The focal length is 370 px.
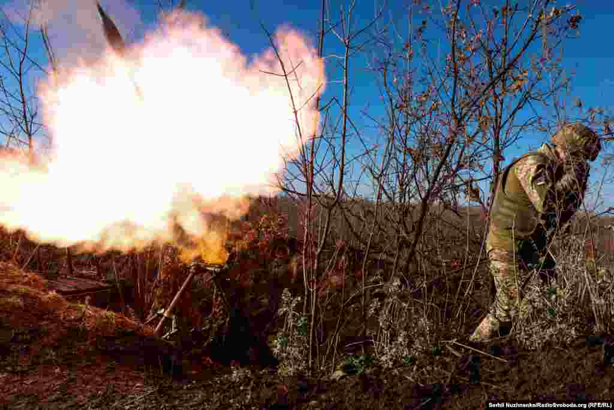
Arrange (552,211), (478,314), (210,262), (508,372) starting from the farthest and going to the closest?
(210,262) > (478,314) > (552,211) > (508,372)

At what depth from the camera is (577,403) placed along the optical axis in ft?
5.44

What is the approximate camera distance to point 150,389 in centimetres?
242

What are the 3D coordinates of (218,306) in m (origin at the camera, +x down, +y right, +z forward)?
(1.63, -1.42, 6.02)

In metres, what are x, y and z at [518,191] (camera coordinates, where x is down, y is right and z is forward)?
(-0.11, 1.79, 3.16)

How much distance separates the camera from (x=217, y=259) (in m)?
6.12

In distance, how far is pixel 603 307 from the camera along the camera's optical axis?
2391 millimetres

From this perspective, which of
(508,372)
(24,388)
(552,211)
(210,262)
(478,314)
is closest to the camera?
(508,372)

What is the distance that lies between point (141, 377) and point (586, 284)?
3158 millimetres

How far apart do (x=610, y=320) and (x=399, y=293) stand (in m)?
1.30

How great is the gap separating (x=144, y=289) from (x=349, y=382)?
4.54 metres

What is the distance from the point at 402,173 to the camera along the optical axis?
10.6ft

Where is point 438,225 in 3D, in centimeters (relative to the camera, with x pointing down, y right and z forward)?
(24, 155, 443)

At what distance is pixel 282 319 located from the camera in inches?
231

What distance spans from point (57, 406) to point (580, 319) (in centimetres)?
328

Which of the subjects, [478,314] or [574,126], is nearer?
[574,126]

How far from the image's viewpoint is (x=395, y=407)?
5.79 feet

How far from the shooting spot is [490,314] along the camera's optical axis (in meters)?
2.99

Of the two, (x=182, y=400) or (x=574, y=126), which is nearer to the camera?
(x=182, y=400)

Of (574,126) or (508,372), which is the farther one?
(574,126)

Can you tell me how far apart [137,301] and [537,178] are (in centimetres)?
564

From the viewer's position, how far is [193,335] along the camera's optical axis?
5.85 metres

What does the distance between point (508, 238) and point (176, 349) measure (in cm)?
351
